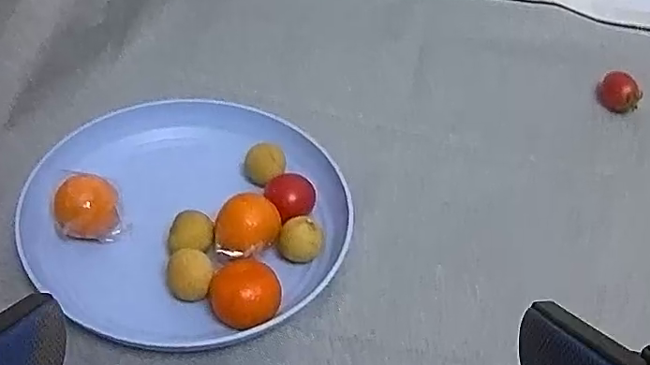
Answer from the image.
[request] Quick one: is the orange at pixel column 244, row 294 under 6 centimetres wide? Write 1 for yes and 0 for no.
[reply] 1
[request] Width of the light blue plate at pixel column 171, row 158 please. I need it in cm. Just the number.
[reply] 19.3
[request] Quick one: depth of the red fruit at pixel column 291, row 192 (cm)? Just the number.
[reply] 40.9
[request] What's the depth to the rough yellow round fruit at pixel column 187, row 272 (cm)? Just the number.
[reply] 36.3
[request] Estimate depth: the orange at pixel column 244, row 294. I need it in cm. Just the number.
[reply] 34.6
